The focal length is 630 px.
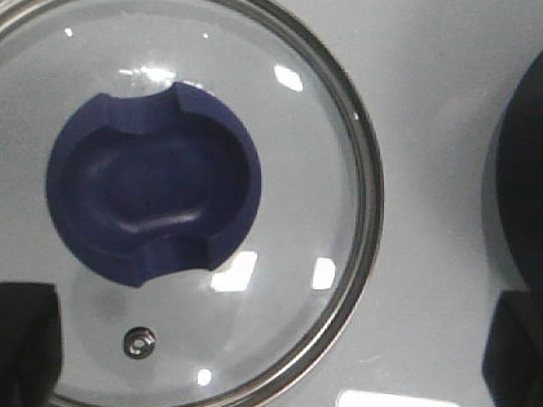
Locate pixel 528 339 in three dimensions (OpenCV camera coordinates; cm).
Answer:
(3.7, 2.0, 9.2)

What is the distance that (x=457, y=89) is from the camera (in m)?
0.265

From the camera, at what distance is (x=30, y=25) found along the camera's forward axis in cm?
23.6

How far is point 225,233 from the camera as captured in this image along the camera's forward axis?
0.185m

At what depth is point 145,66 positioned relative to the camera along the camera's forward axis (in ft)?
0.796

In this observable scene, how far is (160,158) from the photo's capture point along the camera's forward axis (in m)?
0.193

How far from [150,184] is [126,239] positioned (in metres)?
0.019

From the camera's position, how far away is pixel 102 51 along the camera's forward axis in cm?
24.0

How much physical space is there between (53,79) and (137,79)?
3.0 cm

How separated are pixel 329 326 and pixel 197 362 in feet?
0.169

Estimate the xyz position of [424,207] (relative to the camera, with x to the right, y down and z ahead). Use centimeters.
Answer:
(6.3, 0.2, 25.9)

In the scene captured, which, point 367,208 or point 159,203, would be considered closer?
point 159,203

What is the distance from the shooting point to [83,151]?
0.182 m

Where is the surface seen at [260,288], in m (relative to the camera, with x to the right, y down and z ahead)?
(-0.004, 0.033, 0.245)

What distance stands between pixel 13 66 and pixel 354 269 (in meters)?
0.149

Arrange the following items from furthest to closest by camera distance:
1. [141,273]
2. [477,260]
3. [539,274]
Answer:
[477,260] → [539,274] → [141,273]

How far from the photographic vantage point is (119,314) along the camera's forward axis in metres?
0.235

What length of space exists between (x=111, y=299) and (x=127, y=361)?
0.023 m

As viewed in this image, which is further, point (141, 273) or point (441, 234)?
point (441, 234)

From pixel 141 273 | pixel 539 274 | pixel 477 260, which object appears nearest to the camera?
pixel 141 273

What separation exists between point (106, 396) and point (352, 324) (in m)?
0.095

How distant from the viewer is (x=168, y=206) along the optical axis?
0.192 m

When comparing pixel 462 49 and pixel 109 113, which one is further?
pixel 462 49
